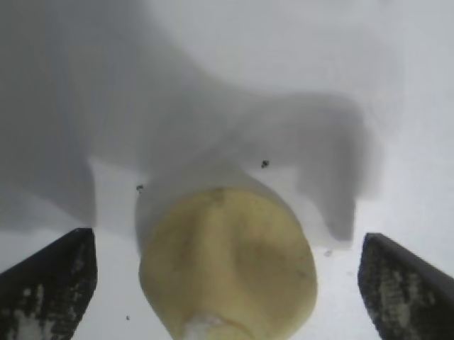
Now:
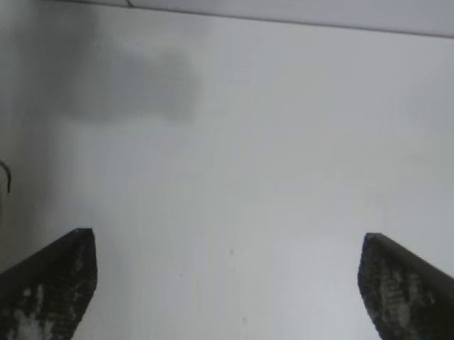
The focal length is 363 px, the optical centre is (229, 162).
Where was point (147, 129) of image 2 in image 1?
out of view
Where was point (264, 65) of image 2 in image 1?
out of view
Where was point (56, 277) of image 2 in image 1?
on the gripper
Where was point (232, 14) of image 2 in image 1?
out of view
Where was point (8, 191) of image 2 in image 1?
out of view
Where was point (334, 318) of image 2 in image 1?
out of view
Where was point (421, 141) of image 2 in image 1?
out of view
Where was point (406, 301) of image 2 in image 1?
on the gripper
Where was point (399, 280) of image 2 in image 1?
on the gripper
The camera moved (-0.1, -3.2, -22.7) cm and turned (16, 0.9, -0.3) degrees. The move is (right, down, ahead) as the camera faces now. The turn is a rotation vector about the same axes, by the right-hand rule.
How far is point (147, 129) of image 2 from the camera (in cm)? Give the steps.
Match in image 1: out of view, so can't triangulate
Depth ≈ 36.1 cm
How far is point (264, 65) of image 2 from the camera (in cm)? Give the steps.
Match in image 1: out of view, so can't triangulate
Depth ≈ 36.3 cm
